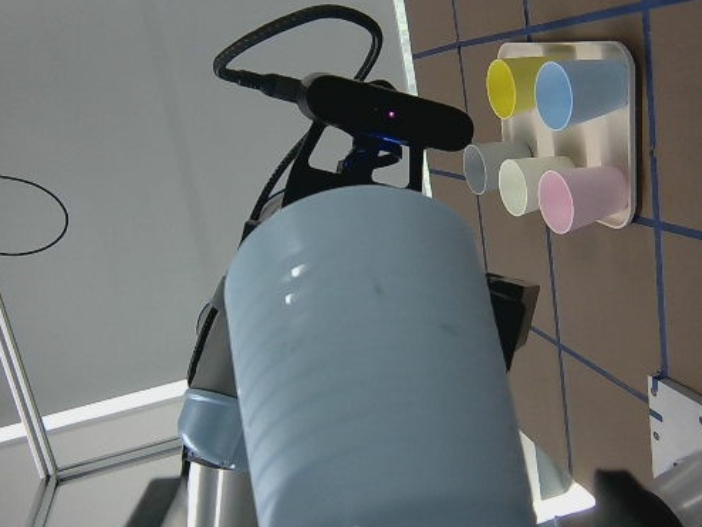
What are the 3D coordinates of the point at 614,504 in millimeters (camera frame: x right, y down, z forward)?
(54, 49, 137)

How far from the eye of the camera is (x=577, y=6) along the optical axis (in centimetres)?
80.1

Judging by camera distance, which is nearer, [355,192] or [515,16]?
[355,192]

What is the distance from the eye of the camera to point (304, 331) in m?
0.149

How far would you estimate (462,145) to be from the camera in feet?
1.083

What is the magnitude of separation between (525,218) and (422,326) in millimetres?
956

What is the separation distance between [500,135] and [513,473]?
3.260 ft

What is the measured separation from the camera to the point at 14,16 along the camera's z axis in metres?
1.510

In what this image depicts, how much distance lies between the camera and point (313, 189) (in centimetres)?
38.5

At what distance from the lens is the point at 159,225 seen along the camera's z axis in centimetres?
169.8

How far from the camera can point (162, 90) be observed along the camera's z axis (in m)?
1.622

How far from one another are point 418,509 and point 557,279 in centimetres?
93.5

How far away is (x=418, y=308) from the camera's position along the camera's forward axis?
0.149 m

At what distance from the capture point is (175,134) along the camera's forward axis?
5.430ft

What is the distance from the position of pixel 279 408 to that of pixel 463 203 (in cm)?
117.3

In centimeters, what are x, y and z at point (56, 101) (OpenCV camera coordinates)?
(-71.0, -39.0, 157.0)

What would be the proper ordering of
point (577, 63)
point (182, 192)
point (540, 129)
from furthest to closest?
point (182, 192), point (540, 129), point (577, 63)

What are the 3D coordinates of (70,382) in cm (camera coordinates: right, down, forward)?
(-74.5, 31.7, 174.5)

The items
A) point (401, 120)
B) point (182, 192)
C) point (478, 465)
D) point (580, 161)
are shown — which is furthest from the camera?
point (182, 192)

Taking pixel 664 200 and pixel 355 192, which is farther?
pixel 664 200

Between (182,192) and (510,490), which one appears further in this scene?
(182,192)

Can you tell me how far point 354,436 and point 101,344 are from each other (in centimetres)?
174.3

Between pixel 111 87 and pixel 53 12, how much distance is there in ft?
0.686
